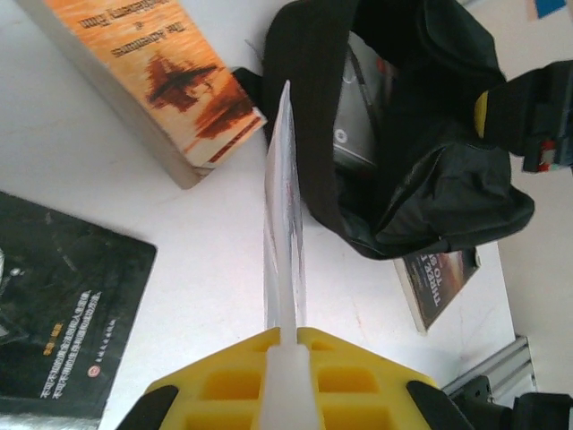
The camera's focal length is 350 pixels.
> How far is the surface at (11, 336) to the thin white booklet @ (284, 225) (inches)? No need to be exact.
7 inches
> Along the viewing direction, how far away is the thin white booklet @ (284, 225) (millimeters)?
105 millimeters
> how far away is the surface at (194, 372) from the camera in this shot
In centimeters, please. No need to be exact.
7 centimeters
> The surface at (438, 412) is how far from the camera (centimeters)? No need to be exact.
5 centimeters
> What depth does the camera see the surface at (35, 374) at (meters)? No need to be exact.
0.20 meters
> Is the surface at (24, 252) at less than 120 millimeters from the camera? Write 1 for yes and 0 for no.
0
